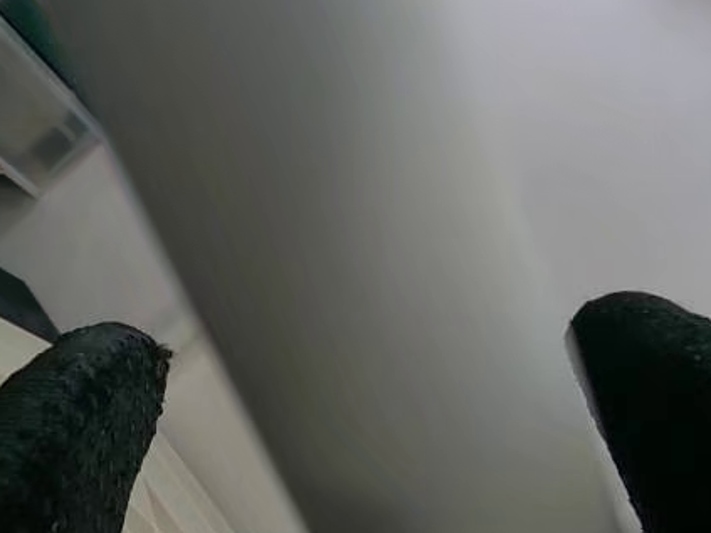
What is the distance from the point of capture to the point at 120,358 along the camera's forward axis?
0.088 metres

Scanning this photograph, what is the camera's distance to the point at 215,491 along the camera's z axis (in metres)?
0.758

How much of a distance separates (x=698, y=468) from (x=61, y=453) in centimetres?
6.8

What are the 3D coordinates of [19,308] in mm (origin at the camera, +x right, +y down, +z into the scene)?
(-406, 51, 795)

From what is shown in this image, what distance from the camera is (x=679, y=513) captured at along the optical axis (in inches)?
3.04

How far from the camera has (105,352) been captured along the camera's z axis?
0.282 feet

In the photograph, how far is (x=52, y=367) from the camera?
0.080 meters

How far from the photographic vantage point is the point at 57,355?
83mm

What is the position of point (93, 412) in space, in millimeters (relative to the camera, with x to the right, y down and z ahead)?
(-31, 17, 77)

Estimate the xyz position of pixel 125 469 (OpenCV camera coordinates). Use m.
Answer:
(-0.030, 0.026, 0.086)

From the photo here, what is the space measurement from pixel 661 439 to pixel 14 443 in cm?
7.2

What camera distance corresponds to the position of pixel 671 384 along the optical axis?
8.1 centimetres

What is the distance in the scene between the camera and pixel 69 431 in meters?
0.071

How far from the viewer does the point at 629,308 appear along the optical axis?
94 millimetres

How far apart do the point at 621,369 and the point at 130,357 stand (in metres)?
0.066
